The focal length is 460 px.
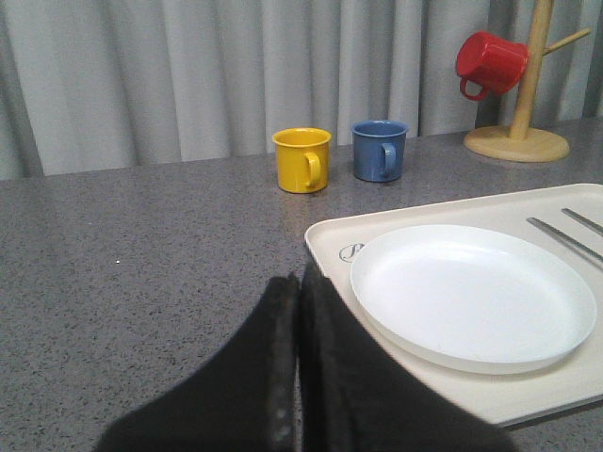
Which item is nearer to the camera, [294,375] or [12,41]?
[294,375]

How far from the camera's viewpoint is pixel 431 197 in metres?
0.59

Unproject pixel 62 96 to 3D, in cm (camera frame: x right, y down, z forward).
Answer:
(-34.0, -15.4, 66.0)

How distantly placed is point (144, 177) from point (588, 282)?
1.858 feet

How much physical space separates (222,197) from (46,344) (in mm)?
290

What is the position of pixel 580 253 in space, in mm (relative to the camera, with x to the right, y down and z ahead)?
(267, 47, 447)

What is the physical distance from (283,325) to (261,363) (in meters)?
0.02

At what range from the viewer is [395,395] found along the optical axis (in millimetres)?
69

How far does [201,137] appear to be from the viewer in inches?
28.99

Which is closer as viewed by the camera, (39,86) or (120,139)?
(39,86)

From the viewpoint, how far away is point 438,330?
0.35m

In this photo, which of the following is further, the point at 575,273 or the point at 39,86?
the point at 39,86

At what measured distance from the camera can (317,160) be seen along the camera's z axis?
1.893 ft

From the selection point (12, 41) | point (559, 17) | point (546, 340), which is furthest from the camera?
point (559, 17)

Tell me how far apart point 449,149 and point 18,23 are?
25.42 inches

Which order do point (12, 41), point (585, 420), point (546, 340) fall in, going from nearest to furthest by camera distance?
point (585, 420)
point (546, 340)
point (12, 41)

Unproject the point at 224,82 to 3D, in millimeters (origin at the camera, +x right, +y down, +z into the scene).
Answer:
(-120, -190, 717)

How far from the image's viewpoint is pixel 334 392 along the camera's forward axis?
7.2cm

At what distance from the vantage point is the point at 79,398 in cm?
31.1

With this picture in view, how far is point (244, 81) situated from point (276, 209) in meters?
0.27

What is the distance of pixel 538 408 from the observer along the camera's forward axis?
0.28 meters

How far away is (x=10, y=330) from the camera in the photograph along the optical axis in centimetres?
37.7

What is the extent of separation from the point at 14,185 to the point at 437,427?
2.451ft
